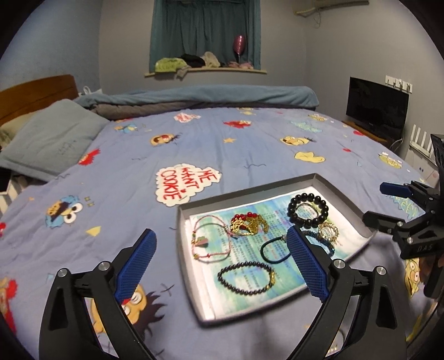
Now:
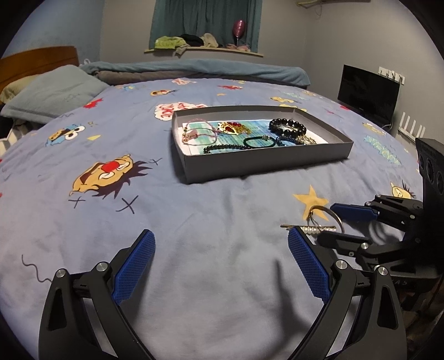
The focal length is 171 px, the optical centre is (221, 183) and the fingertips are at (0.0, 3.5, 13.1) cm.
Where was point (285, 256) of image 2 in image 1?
out of view
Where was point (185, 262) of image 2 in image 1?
out of view
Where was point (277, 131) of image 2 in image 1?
[297, 222]
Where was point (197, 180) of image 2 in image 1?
[215, 325]
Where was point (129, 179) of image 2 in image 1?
[149, 326]
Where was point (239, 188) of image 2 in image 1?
[255, 334]
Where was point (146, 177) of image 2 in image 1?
[164, 321]
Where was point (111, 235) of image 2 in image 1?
out of view
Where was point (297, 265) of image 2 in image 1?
out of view
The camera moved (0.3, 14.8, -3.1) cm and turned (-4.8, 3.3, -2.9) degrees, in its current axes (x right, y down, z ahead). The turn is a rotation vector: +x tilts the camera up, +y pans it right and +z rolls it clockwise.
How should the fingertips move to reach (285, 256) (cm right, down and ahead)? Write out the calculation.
Same point in image 1: out of view, so can't triangulate
Depth by eye ≈ 12.6 cm
Right of the camera ≈ 5.3 cm
Down from the camera ≈ 6.1 cm
From the fingertips = (right, down, depth) - fingertips = (5.3, 6.1, 12.6) - (0.0, 3.5, 13.1) = (5.3, 2.6, -0.5) cm
If I closed now, would that point be between the fingertips? no
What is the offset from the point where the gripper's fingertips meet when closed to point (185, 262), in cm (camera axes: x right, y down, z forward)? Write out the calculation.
Same point in image 1: out of view, so can't triangulate
Depth by eye ≈ 11.3 cm
Right of the camera ≈ -2.7 cm
Down from the camera ≈ 5.8 cm
From the fingertips = (right, down, depth) - fingertips = (-2.7, 5.8, 11.3) - (0.0, 3.5, 13.1) = (-2.7, 2.3, -1.8) cm
If I closed now, would that point be between the fingertips? maybe
